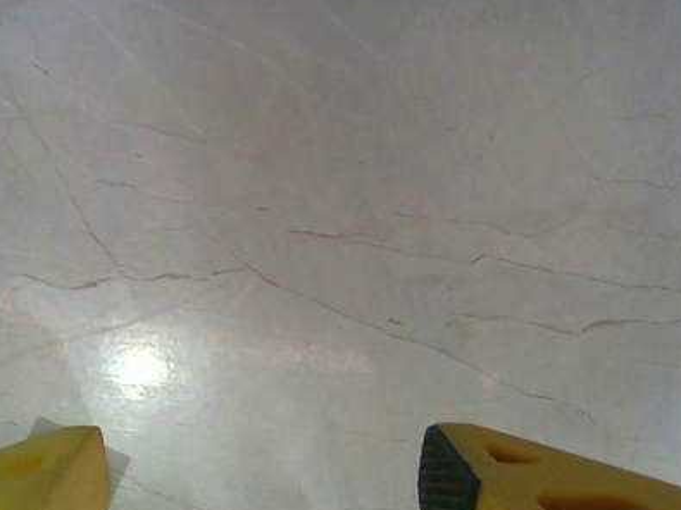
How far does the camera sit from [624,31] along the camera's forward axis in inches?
6.41

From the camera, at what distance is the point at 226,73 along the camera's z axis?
166 mm

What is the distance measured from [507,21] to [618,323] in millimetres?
84

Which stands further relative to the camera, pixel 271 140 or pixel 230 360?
pixel 230 360

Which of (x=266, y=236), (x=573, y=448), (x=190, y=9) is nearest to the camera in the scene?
(x=190, y=9)

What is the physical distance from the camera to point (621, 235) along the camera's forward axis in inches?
7.11

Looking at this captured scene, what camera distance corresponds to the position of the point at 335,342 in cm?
19.2

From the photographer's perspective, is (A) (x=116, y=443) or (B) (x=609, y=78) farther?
(A) (x=116, y=443)

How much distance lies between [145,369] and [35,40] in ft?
0.319

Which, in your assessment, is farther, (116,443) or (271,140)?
(116,443)

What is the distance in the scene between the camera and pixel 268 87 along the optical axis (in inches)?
6.57

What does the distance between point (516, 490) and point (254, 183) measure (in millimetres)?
117

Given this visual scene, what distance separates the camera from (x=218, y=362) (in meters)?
0.195

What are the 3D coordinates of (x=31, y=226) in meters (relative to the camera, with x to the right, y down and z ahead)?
(-0.086, -0.008, 0.181)

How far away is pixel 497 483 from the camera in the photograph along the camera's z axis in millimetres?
76

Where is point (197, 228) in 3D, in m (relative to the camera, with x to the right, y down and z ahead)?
(-0.039, -0.007, 0.180)

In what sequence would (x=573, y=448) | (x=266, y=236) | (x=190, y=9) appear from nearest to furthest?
(x=190, y=9), (x=266, y=236), (x=573, y=448)

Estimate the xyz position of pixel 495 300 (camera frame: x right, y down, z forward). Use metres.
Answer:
(0.040, 0.012, 0.187)

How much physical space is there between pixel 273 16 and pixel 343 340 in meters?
0.089

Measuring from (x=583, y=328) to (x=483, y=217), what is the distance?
0.135 feet

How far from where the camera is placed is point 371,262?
0.603 ft

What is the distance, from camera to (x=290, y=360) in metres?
0.195

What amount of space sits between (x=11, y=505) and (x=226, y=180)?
0.118 metres
